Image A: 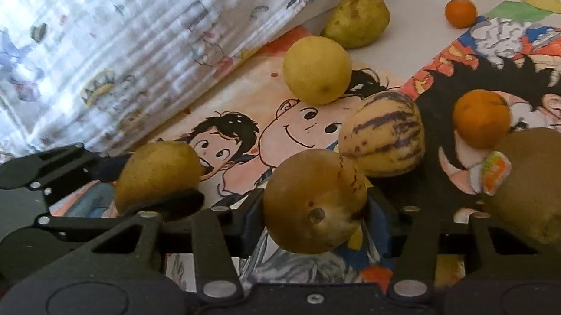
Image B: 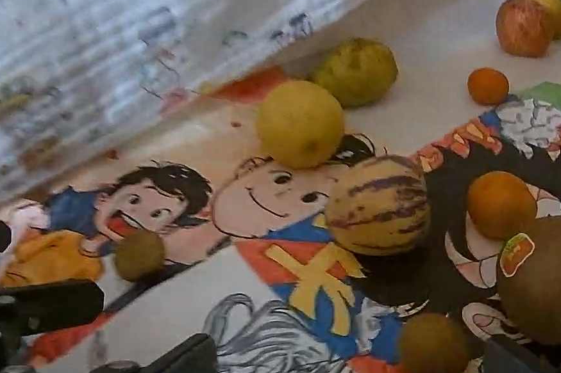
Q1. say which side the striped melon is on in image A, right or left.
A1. right

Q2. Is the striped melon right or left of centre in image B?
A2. right

